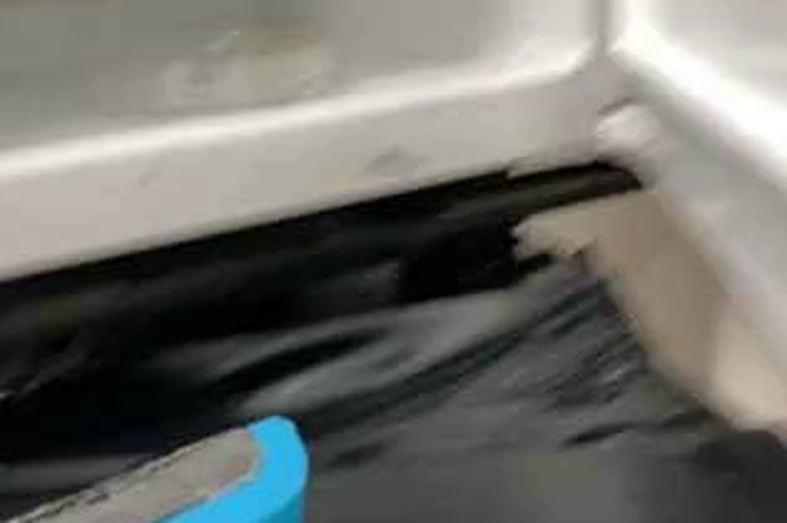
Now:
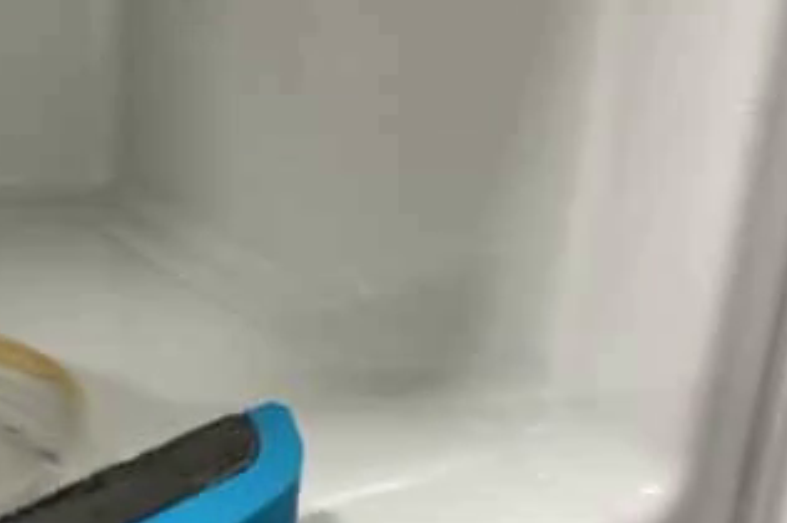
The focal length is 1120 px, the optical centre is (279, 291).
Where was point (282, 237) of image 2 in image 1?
[367, 3]
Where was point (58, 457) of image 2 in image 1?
[286, 65]
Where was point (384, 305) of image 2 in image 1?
[428, 14]
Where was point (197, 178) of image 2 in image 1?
out of view
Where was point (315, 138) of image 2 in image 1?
out of view
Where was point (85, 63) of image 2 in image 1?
out of view
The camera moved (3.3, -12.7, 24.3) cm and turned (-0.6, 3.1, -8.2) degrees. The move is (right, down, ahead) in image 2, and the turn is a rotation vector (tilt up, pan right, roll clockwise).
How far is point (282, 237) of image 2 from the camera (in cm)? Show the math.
Match in image 1: (367, 3)
Lens distortion: small
Corrected for the turn = (367, 3) rotated by (0.6, -3.1, 8.2) degrees = (348, 3)
Disparity in y = 3 − 237 = -234 px
Pixels from centre = 3 − 291 = -288 px
Depth = (focal length × move down − pixels from centre × move ahead) ÷ disparity = (1120 × (-12.7) − (-288) × 24.3) ÷ (-234) = (-14224 − (-6998.4)) ÷ (-234) = -7225.6 ÷ (-234) = 30.9 cm
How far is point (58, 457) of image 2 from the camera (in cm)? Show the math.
Match in image 1: (286, 65)
Lens distortion: small
Corrected for the turn = (286, 65) rotated by (0.6, -3.1, 8.2) degrees = (259, 52)
Disparity in y = 52 − 457 = -405 px
Pixels from centre = 52 − 291 = -239 px
Depth = (focal length × move down − pixels from centre × move ahead) ÷ disparity = (1120 × (-12.7) − (-239) × 24.3) ÷ (-405) = (-14224 − (-5807.7)) ÷ (-405) = -8416.3 ÷ (-405) = 20.8 cm
